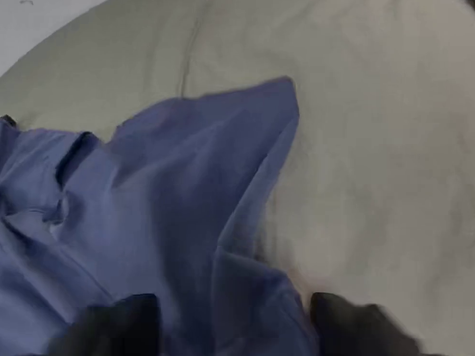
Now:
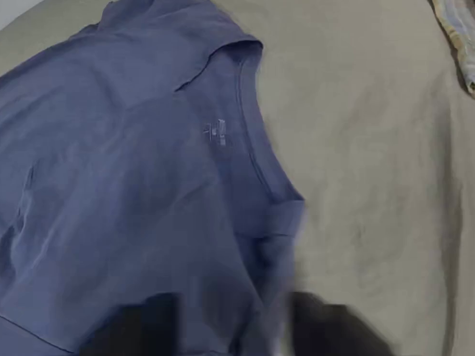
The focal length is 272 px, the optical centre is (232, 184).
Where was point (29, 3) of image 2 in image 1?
[25, 49]
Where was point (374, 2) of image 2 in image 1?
[428, 35]
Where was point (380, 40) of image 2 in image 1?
[453, 103]
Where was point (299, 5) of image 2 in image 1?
[337, 51]
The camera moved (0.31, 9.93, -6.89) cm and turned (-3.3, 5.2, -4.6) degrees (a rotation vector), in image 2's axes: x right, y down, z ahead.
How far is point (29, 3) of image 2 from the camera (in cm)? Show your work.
In image 1: (25, 49)
Lens distortion: too large to triangulate
Depth ~ 70.0 cm
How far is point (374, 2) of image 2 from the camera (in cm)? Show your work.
In image 1: (428, 35)
Lens distortion: too large to triangulate
Depth ~ 29.0 cm
